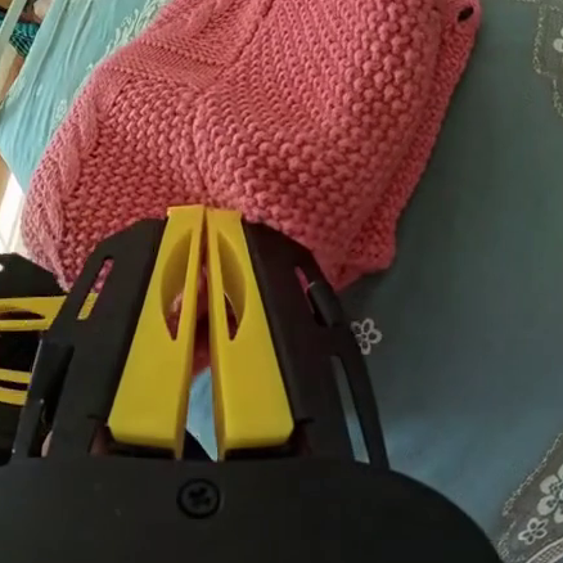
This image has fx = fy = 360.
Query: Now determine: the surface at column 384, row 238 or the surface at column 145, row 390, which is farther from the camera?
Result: surface at column 384, row 238
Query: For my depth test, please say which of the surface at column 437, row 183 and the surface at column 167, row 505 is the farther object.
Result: surface at column 437, row 183
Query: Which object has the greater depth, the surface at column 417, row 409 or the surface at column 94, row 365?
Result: surface at column 417, row 409
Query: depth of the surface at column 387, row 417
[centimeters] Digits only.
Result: 19.8
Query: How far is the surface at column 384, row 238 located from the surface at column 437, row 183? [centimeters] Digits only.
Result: 4.8
